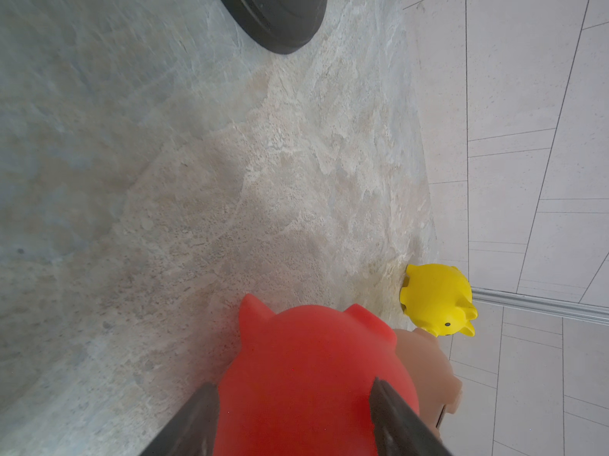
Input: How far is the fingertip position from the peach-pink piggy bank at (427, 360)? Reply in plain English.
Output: The peach-pink piggy bank at (427, 360) is located 21.8 centimetres from the end effector's fingertips.
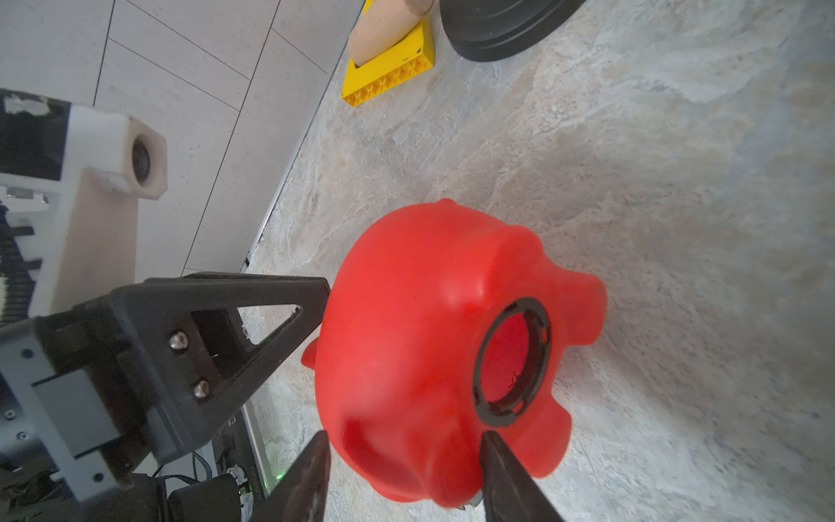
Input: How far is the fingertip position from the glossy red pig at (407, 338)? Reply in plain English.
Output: The glossy red pig at (407, 338) is located 3.8 centimetres from the end effector's fingertips.
